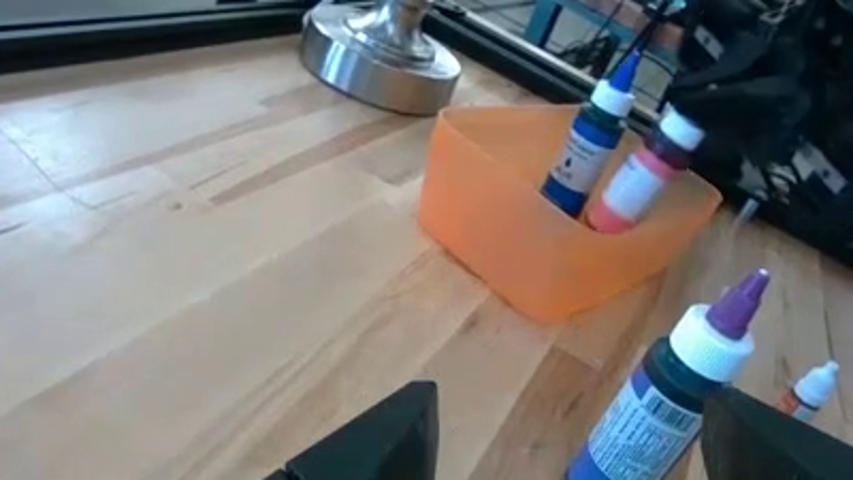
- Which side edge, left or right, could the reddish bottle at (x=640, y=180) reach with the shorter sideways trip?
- Right.
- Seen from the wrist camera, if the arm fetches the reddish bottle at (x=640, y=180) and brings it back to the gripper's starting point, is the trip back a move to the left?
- Yes.
